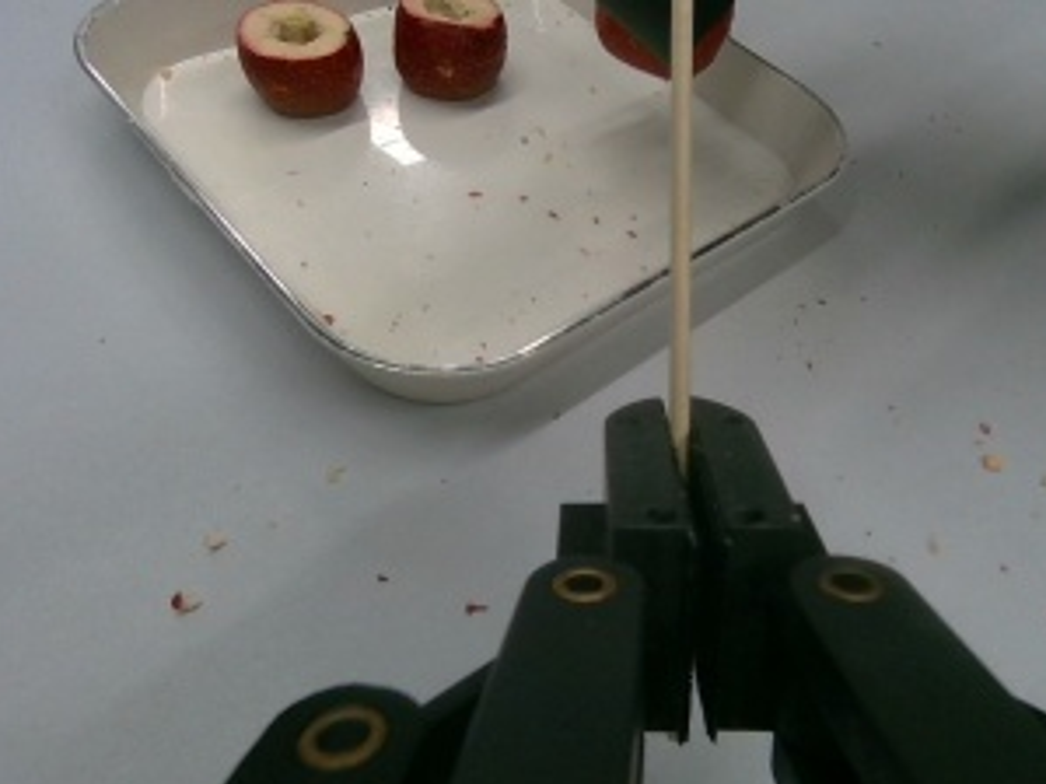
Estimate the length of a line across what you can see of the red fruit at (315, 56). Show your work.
Actual size ≈ 2.7 cm
Edge pixels: (244, 68), (358, 49)
Size in pixels = sqrt((358 - 244)^2 + (68 - 49)^2) = 116 px
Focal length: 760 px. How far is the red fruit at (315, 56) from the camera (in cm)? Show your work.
Distance = focal length * actual size / size in pixels = 760 * 2.7 / 116 = 17.7 cm
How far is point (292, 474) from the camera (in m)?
0.139
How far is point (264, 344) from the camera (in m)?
0.155
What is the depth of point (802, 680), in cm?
6.7
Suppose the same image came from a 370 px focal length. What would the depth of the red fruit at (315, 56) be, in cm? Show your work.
Distance = focal length * actual size / size in pixels = 370 * 2.7 / 116 = 8.6 cm
